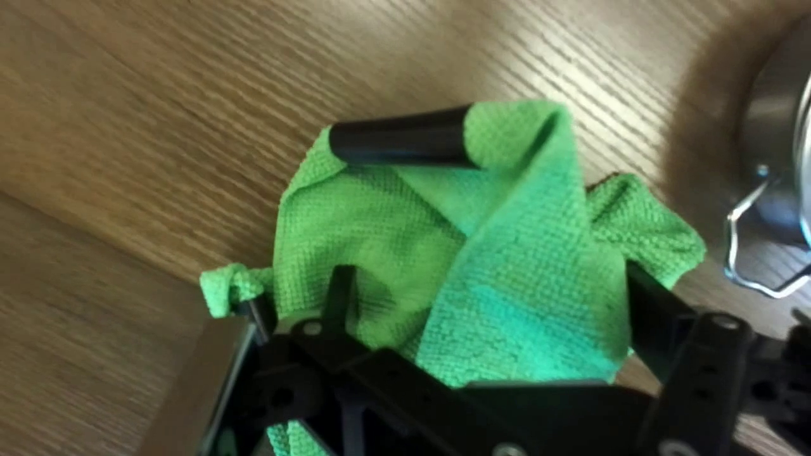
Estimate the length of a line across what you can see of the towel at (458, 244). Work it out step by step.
Actual span ≈ 13.9 cm
Edge pixels: (274, 252), (697, 235)
Apparent span = √((697 - 274)² + (252 - 235)²) = 423 px
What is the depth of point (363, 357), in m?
0.095
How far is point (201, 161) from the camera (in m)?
0.155
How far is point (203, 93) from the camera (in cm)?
15.2
